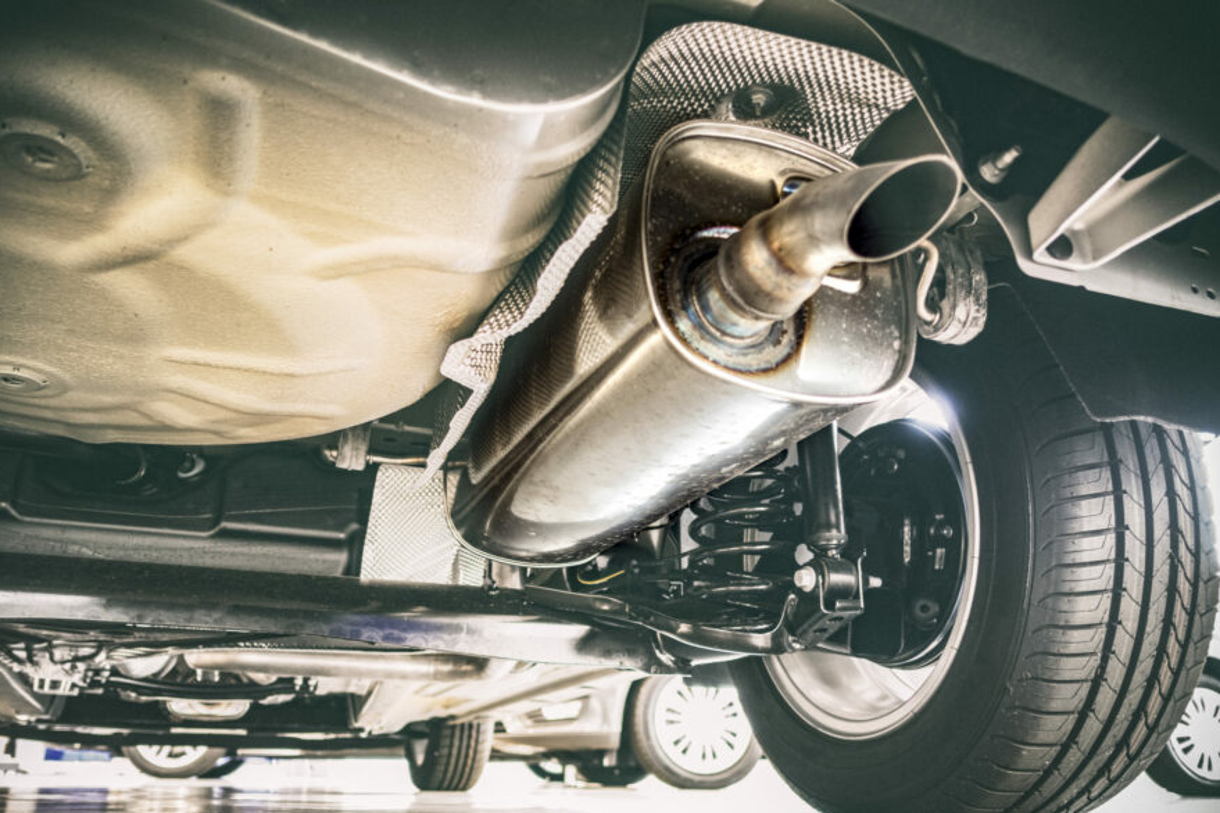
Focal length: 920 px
Do you know how wide the coil spring is (centimetres)? Tell me briefly. Answer: Somewhere near 13.1 cm.
Edge to edge, how wide is the metal bracket located at <1115, 197> (centimetres)? Tell me briefly. Answer: I'd say 8.0 cm.
Find the distance between the black tire located at <1033, 613> and the camera. (in centimetres) Tell me briefly. Answer: Estimated at 94.2 cm.
Determine the physical width of the exhaust pipe located at <701, 340>. (in centimetres) Tell me briefly. Answer: 21.6 cm wide.
Range to the exhaust pipe located at <701, 340> (centimetres)? Tell me briefly. Answer: 69.1 cm or so.
